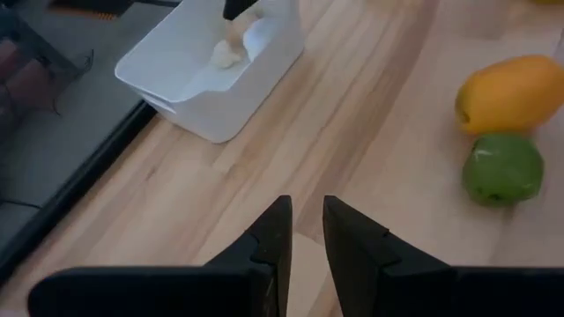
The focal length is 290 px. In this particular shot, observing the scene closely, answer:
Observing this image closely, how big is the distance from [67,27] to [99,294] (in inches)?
139.60

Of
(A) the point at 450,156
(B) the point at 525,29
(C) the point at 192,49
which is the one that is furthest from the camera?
(C) the point at 192,49

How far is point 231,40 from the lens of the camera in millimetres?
363

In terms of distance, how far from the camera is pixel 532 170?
188 millimetres

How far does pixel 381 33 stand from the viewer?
1.123 feet

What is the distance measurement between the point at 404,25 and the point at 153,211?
0.357 m

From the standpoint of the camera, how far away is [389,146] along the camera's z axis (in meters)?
0.264

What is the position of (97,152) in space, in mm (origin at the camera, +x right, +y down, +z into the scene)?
(-225, -10, 342)

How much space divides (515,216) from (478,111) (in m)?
0.081

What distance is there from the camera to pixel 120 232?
297mm

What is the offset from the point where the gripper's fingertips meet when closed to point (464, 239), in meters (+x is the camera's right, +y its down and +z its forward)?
(0.123, 0.038, 0.099)

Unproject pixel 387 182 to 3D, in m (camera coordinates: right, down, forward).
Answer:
(0.089, 0.019, 0.247)

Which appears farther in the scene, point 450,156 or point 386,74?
point 386,74

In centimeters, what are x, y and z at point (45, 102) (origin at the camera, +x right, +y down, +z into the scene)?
(-174.1, -42.8, 206.1)

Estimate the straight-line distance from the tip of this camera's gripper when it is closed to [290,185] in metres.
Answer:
0.162

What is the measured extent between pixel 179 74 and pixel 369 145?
25.8 centimetres

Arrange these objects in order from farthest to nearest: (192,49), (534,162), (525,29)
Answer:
(192,49), (525,29), (534,162)

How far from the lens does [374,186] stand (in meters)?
0.249

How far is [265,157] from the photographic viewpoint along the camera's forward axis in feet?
0.971

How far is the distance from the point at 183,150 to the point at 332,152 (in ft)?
0.569

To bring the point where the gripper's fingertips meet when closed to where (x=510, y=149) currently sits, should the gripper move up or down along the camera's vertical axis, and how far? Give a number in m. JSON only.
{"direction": "up", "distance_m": 0.027}

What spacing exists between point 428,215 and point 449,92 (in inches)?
5.08

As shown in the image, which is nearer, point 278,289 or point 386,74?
point 278,289

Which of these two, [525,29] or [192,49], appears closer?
[525,29]

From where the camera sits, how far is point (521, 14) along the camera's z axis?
0.299 meters

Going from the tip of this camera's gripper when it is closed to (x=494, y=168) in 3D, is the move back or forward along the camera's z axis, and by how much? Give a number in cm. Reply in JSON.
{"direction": "forward", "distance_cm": 8.2}

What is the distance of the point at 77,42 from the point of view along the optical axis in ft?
8.040
